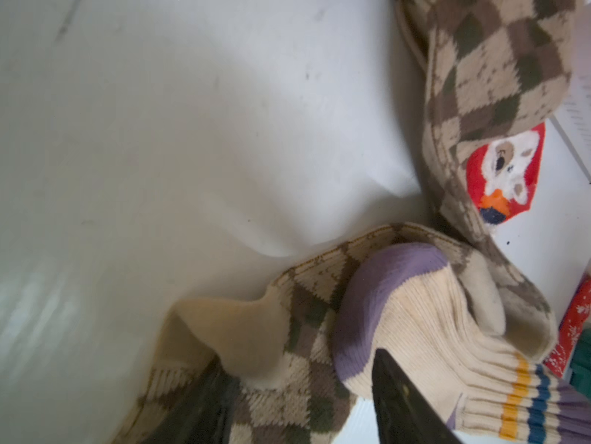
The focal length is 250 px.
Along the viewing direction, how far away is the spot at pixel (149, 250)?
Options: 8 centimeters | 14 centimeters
8 centimeters
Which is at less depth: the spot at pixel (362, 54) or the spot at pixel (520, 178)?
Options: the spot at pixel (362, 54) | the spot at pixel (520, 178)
the spot at pixel (362, 54)
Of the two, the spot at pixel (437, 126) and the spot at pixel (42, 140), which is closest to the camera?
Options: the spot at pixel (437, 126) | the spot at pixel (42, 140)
the spot at pixel (42, 140)
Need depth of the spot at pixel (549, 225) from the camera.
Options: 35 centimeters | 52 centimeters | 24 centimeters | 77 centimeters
24 centimeters
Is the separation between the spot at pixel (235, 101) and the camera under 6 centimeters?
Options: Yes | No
No
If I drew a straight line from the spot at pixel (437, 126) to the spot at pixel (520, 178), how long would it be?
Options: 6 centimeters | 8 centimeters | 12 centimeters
12 centimeters
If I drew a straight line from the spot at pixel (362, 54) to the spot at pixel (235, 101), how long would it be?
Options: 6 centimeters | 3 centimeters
6 centimeters
